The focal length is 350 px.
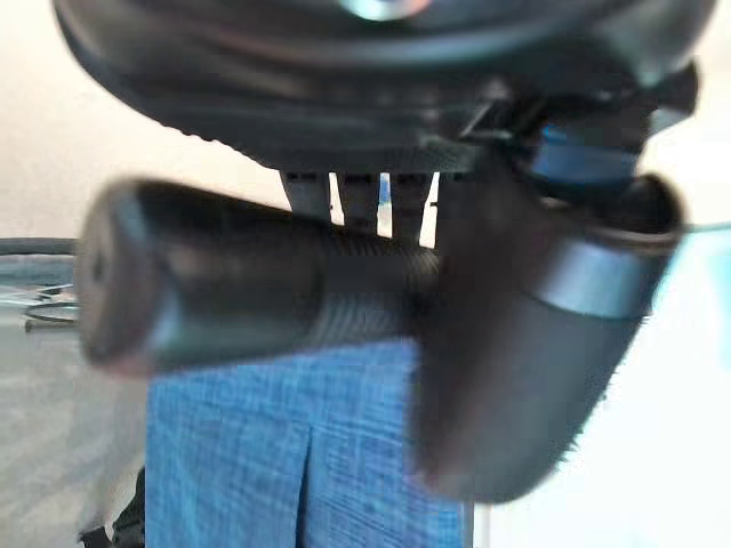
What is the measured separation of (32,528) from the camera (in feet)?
1.662

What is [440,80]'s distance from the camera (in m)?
0.044

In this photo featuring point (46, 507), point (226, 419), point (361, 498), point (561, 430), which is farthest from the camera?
point (46, 507)

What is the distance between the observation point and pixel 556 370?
0.191ft

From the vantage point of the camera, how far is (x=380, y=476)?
213 millimetres

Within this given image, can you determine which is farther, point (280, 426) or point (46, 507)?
point (46, 507)

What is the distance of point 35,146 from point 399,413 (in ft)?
2.455

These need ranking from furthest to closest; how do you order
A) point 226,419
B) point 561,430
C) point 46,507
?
point 46,507 → point 226,419 → point 561,430

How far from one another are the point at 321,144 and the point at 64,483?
2.551ft

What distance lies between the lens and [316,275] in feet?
0.209

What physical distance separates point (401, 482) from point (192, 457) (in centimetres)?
22.9

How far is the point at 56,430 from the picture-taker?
0.551m

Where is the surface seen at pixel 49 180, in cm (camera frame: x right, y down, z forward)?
(-55.7, -17.6, 57.4)

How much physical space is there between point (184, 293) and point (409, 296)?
0.047 metres

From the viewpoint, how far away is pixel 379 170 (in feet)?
0.273

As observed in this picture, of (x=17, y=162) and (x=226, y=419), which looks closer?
(x=226, y=419)

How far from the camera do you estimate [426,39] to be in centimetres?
3.9

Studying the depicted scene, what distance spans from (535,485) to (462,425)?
1.06 inches

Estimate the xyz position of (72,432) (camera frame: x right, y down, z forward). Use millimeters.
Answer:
(-512, 240, 567)

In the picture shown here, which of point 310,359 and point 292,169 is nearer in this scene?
point 292,169

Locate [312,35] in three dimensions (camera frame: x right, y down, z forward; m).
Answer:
(-0.008, -0.028, 0.039)

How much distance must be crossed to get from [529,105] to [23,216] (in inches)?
30.48

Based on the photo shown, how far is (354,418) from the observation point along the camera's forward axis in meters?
0.228
